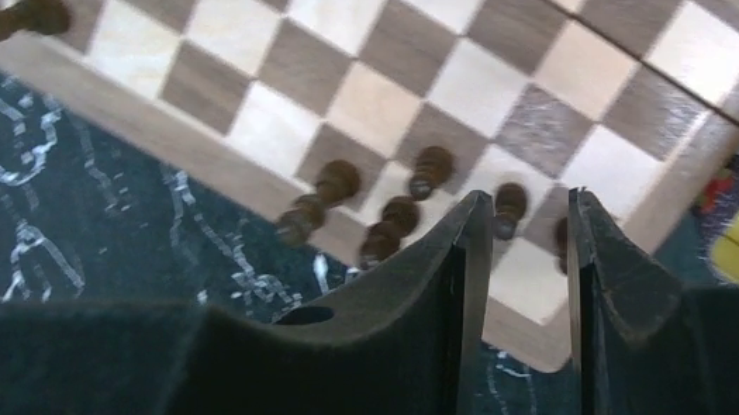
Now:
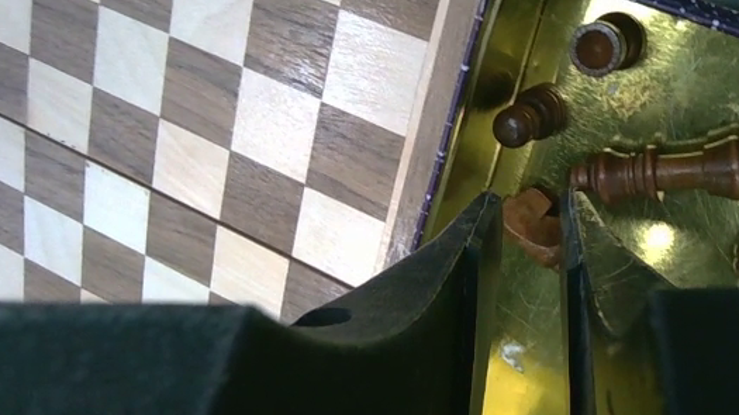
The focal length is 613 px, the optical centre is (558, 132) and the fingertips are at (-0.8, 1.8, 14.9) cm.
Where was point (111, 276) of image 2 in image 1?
[406, 52]
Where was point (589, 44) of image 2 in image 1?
out of view
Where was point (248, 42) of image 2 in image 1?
out of view
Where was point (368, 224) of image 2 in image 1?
[738, 43]
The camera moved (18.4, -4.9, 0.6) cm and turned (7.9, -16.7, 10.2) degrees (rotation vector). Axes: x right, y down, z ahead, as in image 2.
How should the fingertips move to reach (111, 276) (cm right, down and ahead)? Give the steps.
Same point in image 1: (406, 52)
Lens distortion: small
Corrected for the turn = (406, 52) rotated by (-7.9, 16.7, -10.2) degrees = (584, 150)
Shift in x = 584 - 111 = 473 px
Pixels from centre = 584 - 558 = 26 px
Depth = (focal length * move right - pixels from centre * move ahead) / shift = (613 * 18.4 - 26 * 0.6) / 473 = (11279.2 - 15.6) / 473 = 11263.6 / 473 = 23.8 cm
Right of the camera ~ -17.6 cm
Down from the camera ~ 5.7 cm
From the fingertips = (right, down, depth) - fingertips = (-17.6, 5.7, 23.8) - (-0.8, 1.8, 14.9) = (-16.8, 3.9, 8.9) cm
Would the fingertips close on that exact spot? no
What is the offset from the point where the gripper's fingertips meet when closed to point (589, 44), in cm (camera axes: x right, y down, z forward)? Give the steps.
Same point in image 1: out of view, so can't triangulate
Estimated depth ~ 15.1 cm
Right of the camera = (x - centre x) * depth / focal length = (589 - 558) * 15.1 / 613 = 0.8 cm
Down from the camera = (y - centre y) * depth / focal length = (44 - 132) * 15.1 / 613 = -2.2 cm
From the fingertips = (right, down, depth) - fingertips = (0.8, -2.2, 15.1) - (-0.8, 1.8, 14.9) = (1.6, -4.0, 0.2) cm
Would the fingertips close on that exact spot? no
